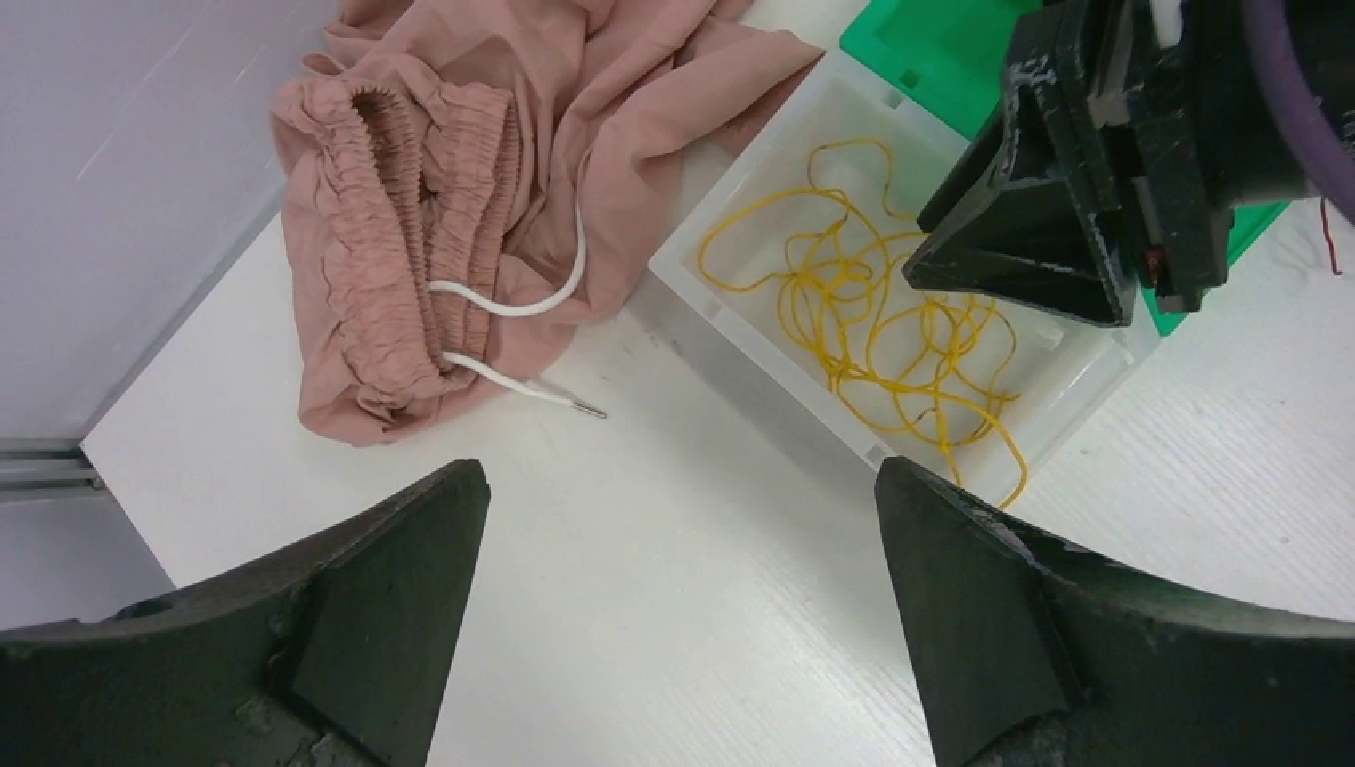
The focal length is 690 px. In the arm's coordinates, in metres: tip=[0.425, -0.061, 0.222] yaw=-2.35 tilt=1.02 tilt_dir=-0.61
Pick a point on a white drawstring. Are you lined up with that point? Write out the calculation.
White drawstring: at (440, 286)
Spot straight below the gripper: (795, 467)
Error right in the image ≈ -0.165 m
Error up in the image ≈ 0.090 m
Image right, in the arm's axes = (cos(yaw), sin(yaw)) = (cos(-2.35), sin(-2.35)) = (-0.703, -0.711)
Image up, in the arm's axes = (-sin(yaw), cos(yaw)) = (0.711, -0.703)
Move = error right × image right + error up × image up = -0.165 × (-0.703, -0.711) + 0.090 × (0.711, -0.703) = (0.180, 0.054) m
Goal = tip + move = (0.425, -0.061) + (0.180, 0.054) = (0.605, -0.007) m
Distance to move = √(0.180² + 0.054²) = 0.188 m
Lined up (within 0.02 m)? 0.188 ≥ 0.02, so no
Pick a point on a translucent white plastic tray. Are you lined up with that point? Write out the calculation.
Translucent white plastic tray: at (1074, 360)
Spot straight below the gripper: (795, 467)
Error right in the image ≈ 0.127 m
Error up in the image ≈ 0.045 m
Image right, in the arm's axes = (cos(yaw), sin(yaw)) = (cos(-2.35), sin(-2.35)) = (-0.703, -0.711)
Image up, in the arm's axes = (-sin(yaw), cos(yaw)) = (0.711, -0.703)
Move = error right × image right + error up × image up = 0.127 × (-0.703, -0.711) + 0.045 × (0.711, -0.703) = (-0.057, -0.122) m
Goal = tip + move = (0.425, -0.061) + (-0.057, -0.122) = (0.368, -0.183) m
Distance to move = √((-0.057)² + (-0.122)²) = 0.135 m
Lined up (within 0.02 m)? 0.135 ≥ 0.02, so no
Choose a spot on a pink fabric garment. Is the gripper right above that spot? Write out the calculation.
Pink fabric garment: at (481, 111)
Spot straight below the gripper: (795, 467)
Error right in the image ≈ -0.141 m
Error up in the image ≈ 0.176 m
Image right, in the arm's axes = (cos(yaw), sin(yaw)) = (cos(-2.35), sin(-2.35)) = (-0.703, -0.711)
Image up, in the arm's axes = (-sin(yaw), cos(yaw)) = (0.711, -0.703)
Move = error right × image right + error up × image up = -0.141 × (-0.703, -0.711) + 0.176 × (0.711, -0.703) = (0.224, -0.023) m
Goal = tip + move = (0.425, -0.061) + (0.224, -0.023) = (0.649, -0.084) m
Distance to move = √(0.224² + (-0.023)²) = 0.225 m
Lined up (within 0.02 m)? 0.225 ≥ 0.02, so no
